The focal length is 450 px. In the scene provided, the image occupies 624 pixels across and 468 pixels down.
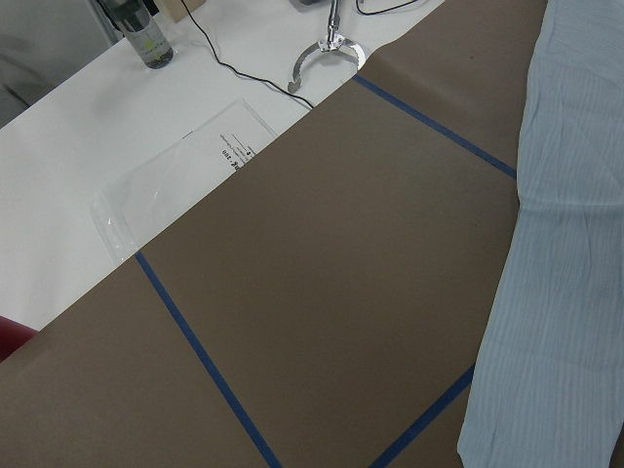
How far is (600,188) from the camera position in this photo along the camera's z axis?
0.483m

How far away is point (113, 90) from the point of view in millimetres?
1004

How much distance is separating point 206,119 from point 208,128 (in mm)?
26

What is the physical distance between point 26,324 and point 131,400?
0.351 metres

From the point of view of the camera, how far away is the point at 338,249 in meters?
0.534

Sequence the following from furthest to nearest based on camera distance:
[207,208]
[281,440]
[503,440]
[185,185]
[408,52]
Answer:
[185,185]
[408,52]
[207,208]
[281,440]
[503,440]

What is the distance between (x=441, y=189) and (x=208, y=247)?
11.80 inches

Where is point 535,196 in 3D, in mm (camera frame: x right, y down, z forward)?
(245, -44, 498)

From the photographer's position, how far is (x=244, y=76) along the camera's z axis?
90.6 centimetres

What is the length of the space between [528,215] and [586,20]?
12.57 inches

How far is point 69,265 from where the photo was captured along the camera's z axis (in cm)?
78.0

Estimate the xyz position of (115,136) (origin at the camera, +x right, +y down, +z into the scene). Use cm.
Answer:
(-40.1, -20.5, 92.2)

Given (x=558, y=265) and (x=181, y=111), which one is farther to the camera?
(x=181, y=111)

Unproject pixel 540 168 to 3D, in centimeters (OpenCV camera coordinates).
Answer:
(25.8, -7.8, 51.3)

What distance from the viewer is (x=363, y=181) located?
57.3 cm

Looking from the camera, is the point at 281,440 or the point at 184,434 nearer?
the point at 281,440

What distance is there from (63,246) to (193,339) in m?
0.425

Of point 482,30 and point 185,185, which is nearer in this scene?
point 482,30

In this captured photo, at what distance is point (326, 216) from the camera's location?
56.1 centimetres

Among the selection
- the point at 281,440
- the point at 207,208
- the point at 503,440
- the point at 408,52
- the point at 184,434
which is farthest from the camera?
the point at 408,52

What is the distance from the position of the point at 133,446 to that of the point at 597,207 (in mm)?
553

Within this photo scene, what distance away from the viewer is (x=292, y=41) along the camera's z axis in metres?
0.920

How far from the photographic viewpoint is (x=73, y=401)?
530 mm
